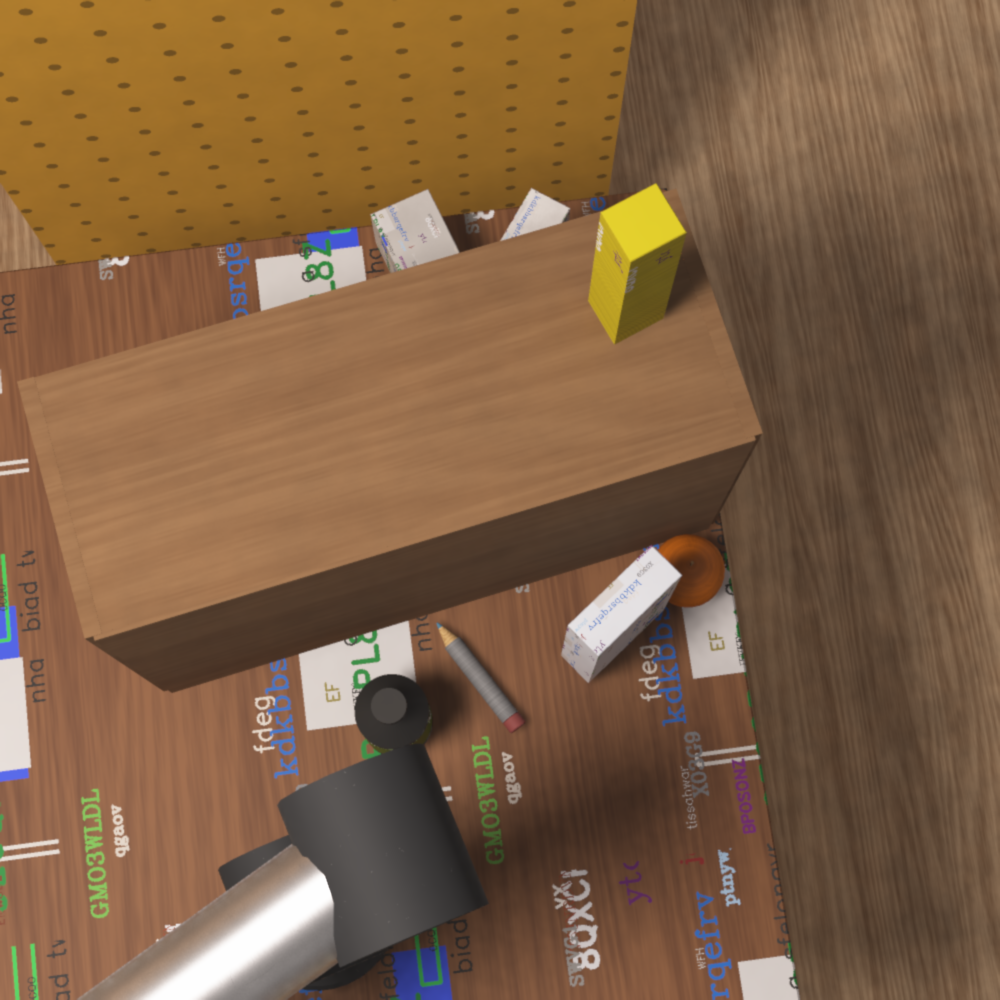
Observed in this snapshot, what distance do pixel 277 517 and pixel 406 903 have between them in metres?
0.354

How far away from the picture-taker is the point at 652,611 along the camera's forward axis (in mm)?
1603

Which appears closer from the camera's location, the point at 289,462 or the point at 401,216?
the point at 289,462

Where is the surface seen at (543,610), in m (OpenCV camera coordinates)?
(0.040, 0.102, 1.708)

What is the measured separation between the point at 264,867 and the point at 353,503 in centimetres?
30.6

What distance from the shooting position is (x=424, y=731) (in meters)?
1.608

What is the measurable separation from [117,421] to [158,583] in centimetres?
13.1

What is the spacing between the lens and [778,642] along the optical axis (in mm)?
2512

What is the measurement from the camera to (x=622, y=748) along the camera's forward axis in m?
1.680

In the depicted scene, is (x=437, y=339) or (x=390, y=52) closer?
(x=437, y=339)

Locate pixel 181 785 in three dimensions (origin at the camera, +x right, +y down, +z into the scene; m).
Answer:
(-0.289, 0.259, 1.673)

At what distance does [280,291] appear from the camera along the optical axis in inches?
69.97

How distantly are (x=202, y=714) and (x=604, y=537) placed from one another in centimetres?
40.7

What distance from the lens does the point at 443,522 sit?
1390 mm

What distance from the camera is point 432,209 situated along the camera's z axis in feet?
5.626

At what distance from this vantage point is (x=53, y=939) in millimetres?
1643

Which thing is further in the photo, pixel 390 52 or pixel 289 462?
pixel 390 52

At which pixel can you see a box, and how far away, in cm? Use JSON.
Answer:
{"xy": [635, 263], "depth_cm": 124.9}
